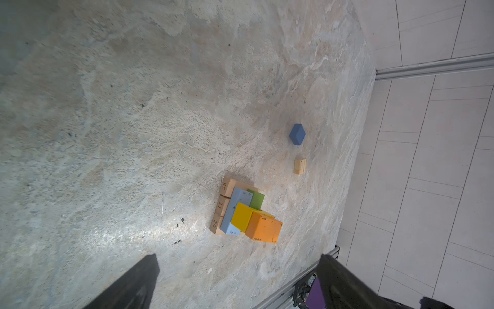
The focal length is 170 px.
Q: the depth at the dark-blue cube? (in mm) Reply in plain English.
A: Estimated at 345 mm.
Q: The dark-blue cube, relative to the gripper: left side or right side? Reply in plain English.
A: I'd say right.
